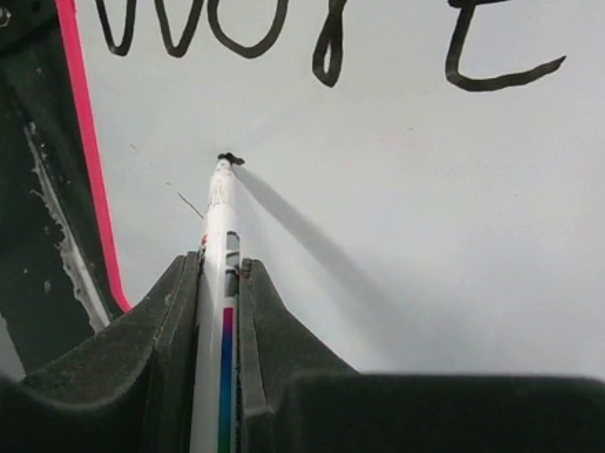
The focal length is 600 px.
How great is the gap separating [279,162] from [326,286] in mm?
53

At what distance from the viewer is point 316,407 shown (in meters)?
0.034

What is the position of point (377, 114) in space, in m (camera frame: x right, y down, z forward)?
(0.020, -0.031, 0.164)

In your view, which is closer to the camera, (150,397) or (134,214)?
(150,397)

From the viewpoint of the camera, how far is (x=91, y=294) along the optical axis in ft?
0.973

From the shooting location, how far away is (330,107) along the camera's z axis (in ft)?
0.548

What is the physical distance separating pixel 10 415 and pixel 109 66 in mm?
160

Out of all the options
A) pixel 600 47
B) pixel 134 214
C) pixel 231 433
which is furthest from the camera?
pixel 134 214

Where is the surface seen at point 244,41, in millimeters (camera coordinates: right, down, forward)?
(-16, -51, 160)

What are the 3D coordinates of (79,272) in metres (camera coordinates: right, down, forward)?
(-0.115, 0.024, 0.298)

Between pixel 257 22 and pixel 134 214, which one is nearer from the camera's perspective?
pixel 257 22

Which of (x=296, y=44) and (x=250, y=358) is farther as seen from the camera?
(x=296, y=44)

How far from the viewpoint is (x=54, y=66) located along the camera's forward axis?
30.3 centimetres

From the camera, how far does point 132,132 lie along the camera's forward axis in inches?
7.64

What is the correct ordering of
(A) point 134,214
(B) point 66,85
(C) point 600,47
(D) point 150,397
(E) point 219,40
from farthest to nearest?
(B) point 66,85 → (A) point 134,214 → (E) point 219,40 → (C) point 600,47 → (D) point 150,397

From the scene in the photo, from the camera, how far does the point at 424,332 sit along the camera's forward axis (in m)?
0.216

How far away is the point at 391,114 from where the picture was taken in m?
0.163

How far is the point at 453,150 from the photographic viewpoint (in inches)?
6.49

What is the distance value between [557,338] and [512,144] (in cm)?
7.4

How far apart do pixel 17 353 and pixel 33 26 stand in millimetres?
173

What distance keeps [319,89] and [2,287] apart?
22.8 centimetres

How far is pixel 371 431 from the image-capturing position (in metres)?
0.033

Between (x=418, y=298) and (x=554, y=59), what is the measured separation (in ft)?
0.301
